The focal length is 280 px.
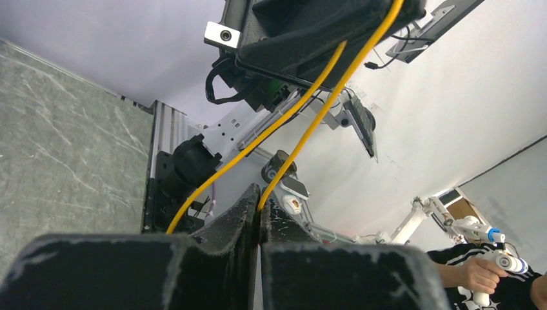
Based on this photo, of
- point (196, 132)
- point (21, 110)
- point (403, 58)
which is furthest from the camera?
point (196, 132)

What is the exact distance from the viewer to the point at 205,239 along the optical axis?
0.247 ft

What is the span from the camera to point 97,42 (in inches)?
24.08

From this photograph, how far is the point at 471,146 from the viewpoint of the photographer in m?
1.77

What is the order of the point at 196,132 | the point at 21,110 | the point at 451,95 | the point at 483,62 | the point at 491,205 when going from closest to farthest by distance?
the point at 21,110, the point at 196,132, the point at 483,62, the point at 451,95, the point at 491,205

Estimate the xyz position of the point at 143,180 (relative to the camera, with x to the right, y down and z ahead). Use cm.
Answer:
(-25.6, 4.7, 54.8)

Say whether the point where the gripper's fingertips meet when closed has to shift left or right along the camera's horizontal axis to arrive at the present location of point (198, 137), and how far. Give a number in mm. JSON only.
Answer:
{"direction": "left", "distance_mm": 128}

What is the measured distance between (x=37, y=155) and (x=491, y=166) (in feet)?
8.58

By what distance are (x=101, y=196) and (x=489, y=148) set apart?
224.4cm

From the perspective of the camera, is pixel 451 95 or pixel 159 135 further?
pixel 451 95

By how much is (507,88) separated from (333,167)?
966mm

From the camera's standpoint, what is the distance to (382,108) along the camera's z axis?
126.8 centimetres

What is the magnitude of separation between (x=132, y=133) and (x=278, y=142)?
648mm

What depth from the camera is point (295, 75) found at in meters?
0.14

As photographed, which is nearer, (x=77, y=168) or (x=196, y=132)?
(x=77, y=168)

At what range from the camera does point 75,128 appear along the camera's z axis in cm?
51.2

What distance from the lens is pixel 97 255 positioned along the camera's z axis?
33 mm

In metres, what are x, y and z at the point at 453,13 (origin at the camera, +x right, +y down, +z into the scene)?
(0.379, -0.300, 0.576)

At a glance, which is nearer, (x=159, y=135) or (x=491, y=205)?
(x=159, y=135)

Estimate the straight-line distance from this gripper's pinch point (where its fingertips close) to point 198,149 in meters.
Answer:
0.38

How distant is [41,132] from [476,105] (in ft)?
5.80

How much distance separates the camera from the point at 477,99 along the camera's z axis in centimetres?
140.4

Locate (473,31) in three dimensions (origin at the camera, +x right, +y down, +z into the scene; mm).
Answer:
(779, -486, 1066)

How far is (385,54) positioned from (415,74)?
49.9 centimetres

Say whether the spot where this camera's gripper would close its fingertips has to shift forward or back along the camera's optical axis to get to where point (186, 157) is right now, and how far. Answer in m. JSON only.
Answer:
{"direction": "forward", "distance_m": 0.348}

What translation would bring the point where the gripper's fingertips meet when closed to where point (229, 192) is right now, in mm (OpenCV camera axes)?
(-106, 74, 573)

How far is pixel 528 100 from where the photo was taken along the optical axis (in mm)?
1535
